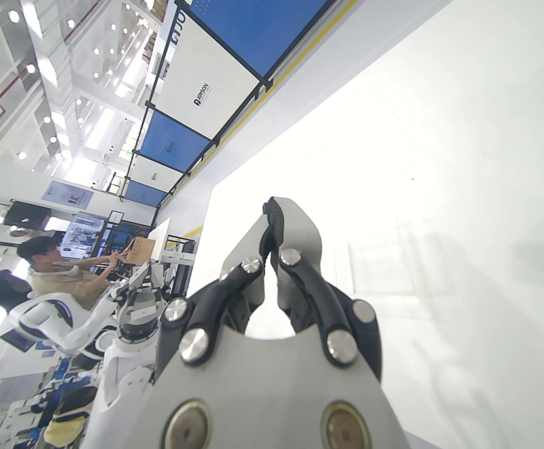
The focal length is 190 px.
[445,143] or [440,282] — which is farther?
[445,143]

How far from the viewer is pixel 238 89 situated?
8.050 feet

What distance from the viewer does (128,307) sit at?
328 millimetres

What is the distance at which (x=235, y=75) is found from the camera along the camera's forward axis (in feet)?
7.621

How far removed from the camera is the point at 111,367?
1.166ft

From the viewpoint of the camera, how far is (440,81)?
0.291 m

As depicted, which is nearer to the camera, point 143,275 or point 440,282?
point 440,282

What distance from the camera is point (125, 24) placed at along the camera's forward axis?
3.759 metres

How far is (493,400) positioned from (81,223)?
550.8cm

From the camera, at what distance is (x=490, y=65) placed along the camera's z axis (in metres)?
0.248

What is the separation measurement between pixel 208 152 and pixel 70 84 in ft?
9.885

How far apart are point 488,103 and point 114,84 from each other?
6032 mm

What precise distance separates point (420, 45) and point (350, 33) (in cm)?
180.2

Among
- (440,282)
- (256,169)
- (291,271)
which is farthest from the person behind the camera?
(256,169)

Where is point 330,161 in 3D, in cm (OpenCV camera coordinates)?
(9.7, -10.7, 41.4)

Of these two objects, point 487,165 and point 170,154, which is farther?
point 170,154

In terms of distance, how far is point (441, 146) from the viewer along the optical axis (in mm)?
265

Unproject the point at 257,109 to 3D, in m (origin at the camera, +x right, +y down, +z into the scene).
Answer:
(-0.374, -1.326, 2.466)

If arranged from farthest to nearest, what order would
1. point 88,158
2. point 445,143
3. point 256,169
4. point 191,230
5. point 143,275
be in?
point 88,158, point 191,230, point 256,169, point 143,275, point 445,143

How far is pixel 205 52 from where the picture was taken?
82.76 inches

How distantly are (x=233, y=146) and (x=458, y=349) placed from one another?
9.683 feet

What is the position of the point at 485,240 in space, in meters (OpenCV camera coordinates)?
(0.216, 0.033, 0.205)

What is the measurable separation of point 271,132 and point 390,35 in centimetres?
121.2
